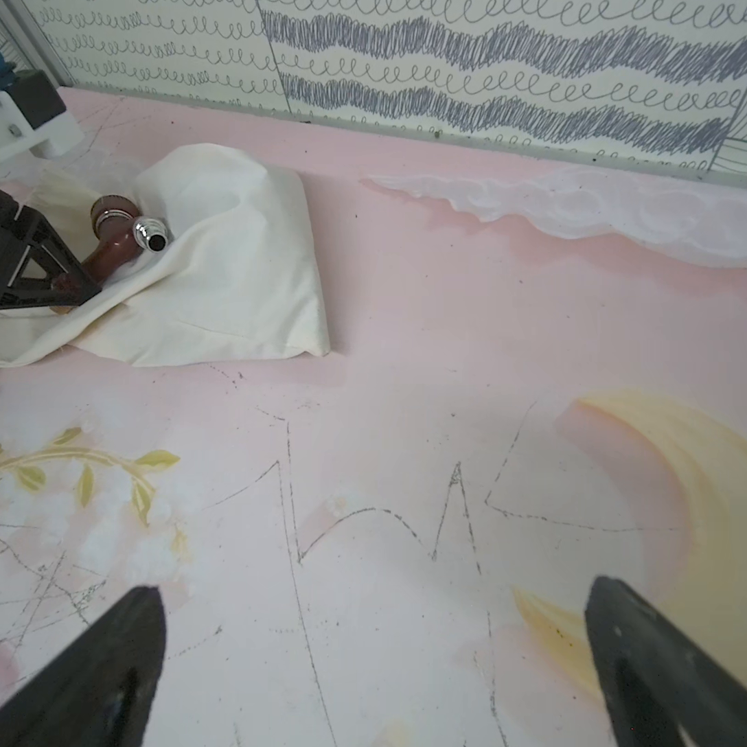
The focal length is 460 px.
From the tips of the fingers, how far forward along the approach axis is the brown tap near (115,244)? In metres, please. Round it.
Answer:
Approximately 0.30 m.
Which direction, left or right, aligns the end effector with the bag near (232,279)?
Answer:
Left.
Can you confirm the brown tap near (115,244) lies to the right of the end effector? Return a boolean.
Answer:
False
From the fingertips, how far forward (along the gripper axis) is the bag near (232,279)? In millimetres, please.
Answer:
Approximately 224 mm.
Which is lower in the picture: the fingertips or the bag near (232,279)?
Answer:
The fingertips.
